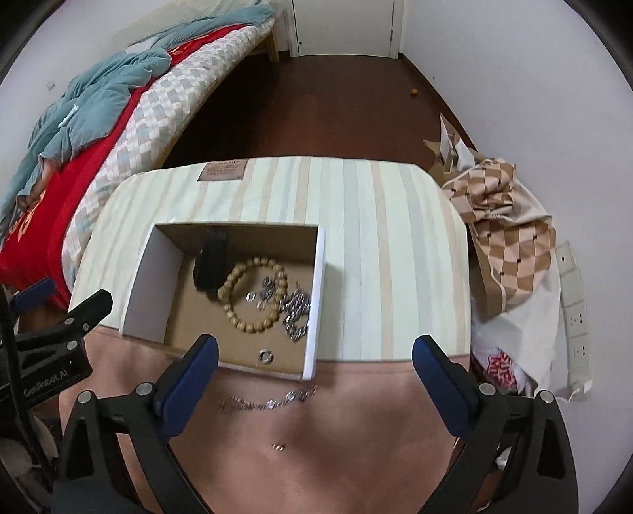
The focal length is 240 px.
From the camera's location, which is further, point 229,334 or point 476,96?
point 476,96

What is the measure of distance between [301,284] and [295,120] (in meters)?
1.118

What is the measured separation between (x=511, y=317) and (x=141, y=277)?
2.426 ft

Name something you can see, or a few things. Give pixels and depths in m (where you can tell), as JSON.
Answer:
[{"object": "wooden bead bracelet", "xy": [253, 292]}, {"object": "silver chain", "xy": [270, 404]}, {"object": "dark wooden floor", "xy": [316, 106], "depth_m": 1.112}, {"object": "black band", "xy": [211, 261]}, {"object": "open cardboard box", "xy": [142, 276], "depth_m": 0.199}, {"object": "tiny stud", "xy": [279, 447], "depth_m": 0.188}]

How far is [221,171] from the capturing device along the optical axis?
1.067ft

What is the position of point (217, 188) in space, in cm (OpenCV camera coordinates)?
(-13.6, -11.4, 31.2)

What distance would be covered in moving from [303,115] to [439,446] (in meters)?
1.340

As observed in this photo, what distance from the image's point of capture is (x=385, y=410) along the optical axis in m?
0.198

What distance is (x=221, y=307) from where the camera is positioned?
24.7 centimetres

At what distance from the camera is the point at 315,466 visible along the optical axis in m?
0.179

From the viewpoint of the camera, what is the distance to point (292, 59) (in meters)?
1.476

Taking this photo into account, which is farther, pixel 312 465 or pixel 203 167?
pixel 203 167

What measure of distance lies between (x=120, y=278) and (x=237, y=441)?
0.266 m

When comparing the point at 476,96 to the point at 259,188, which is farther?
the point at 476,96

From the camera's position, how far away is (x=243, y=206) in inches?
11.63

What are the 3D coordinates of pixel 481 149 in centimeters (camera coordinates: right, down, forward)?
(73.4, -52.5, 79.3)

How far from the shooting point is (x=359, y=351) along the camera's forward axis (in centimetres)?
22.3

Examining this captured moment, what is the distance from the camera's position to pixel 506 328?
46.7 centimetres
